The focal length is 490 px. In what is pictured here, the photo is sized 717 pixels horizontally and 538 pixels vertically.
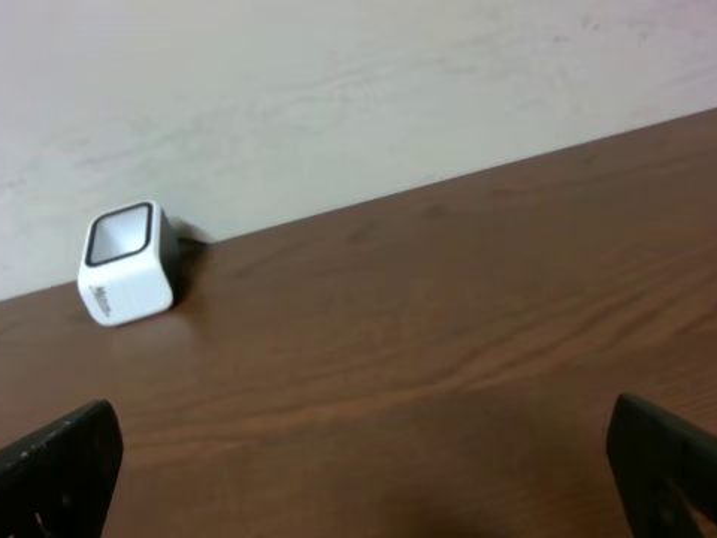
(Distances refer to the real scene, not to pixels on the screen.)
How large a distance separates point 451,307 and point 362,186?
9.96 inches

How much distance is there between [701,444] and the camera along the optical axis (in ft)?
0.237

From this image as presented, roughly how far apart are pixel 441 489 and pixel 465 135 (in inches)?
16.53

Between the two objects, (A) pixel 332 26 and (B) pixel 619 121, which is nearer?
(A) pixel 332 26

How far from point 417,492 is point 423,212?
13.17 inches

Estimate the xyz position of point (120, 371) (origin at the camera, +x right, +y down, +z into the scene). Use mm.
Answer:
(-216, 93, 437)

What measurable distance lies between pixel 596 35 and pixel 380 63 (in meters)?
0.238

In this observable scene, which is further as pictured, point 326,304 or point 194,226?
point 194,226

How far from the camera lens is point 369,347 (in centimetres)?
37.4

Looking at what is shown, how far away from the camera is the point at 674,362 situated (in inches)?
11.37

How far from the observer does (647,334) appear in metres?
0.313

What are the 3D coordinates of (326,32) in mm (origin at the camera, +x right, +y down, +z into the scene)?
(-33, -248, 504)

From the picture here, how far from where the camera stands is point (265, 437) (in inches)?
12.81

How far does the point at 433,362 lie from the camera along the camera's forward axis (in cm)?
34.3

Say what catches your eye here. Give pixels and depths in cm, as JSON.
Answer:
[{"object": "pale wall", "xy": [333, 90], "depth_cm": 53.4}, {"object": "scanner", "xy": [126, 265], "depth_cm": 47.5}]

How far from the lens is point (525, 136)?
57.3 cm

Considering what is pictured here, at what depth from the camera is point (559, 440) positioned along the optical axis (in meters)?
0.267

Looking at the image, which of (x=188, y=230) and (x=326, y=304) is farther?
(x=188, y=230)
